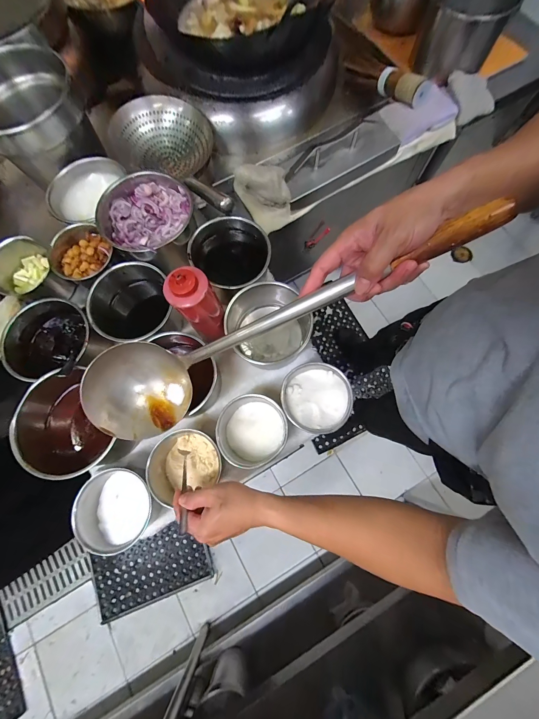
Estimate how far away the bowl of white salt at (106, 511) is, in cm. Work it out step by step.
Edges: (110, 468), (110, 556)
Real size ≈ 14.9 cm
Size in pixels = 556 - 468 = 88 px
Focal length ≈ 270 px
Distance = focal length × real size / size in pixels = 270 × 14.9 / 88 = 45.7 cm
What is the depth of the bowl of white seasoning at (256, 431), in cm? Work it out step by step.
Edges: (251, 394), (251, 468)
Real size ≈ 13.6 cm
Size in pixels = 468 - 394 = 74 px
Distance = focal length × real size / size in pixels = 270 × 13.6 / 74 = 49.6 cm
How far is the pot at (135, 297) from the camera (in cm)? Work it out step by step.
Edges: (87, 318), (183, 318)
Real size ≈ 18.6 cm
Size in pixels = 183 - 87 = 96 px
Distance = focal length × real size / size in pixels = 270 × 18.6 / 96 = 52.3 cm
